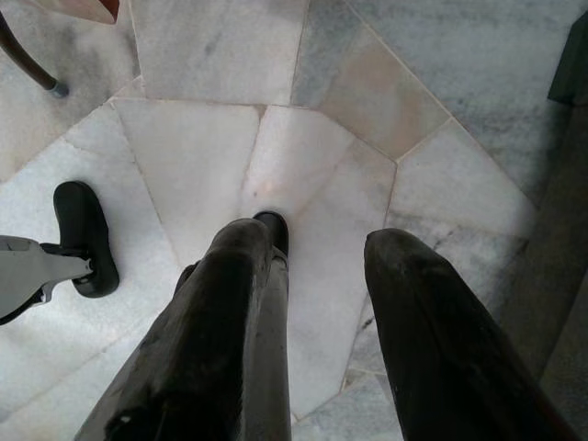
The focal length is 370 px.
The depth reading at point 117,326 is 66 cm.
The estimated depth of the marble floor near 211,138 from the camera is 62 cm.
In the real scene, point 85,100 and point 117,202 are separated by 17 cm, point to point.
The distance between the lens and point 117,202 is 63 cm.
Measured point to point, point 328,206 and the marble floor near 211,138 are 23 cm apart.
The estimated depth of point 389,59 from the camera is 60 cm.
